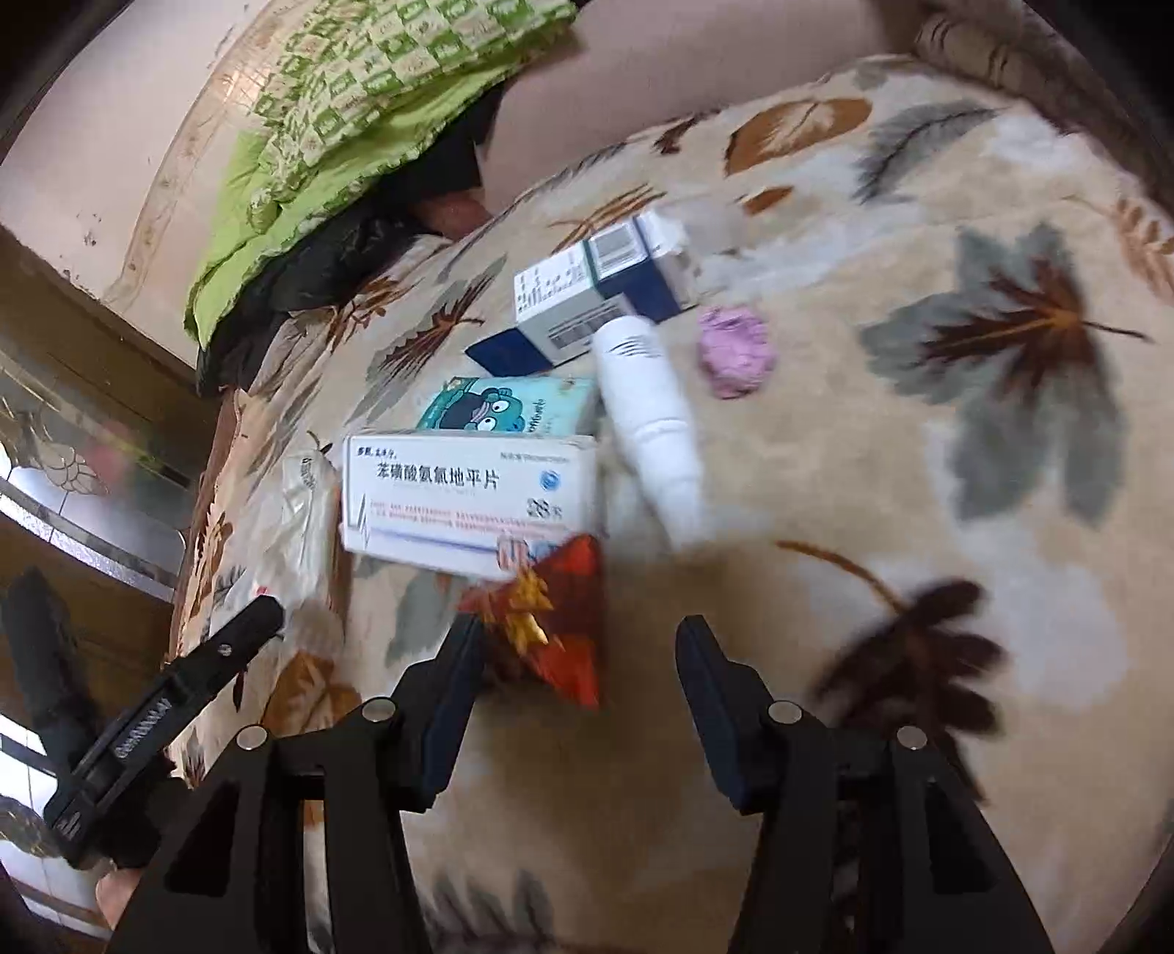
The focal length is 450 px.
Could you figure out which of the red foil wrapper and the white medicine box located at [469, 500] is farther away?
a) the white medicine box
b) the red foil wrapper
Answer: a
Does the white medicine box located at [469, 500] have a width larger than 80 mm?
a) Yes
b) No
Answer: b
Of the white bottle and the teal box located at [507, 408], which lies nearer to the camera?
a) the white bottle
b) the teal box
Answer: a
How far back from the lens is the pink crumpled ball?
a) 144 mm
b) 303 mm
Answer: a
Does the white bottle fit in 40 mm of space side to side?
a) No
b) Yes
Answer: b
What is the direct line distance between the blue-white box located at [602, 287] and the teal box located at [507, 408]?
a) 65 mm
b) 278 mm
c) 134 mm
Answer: a
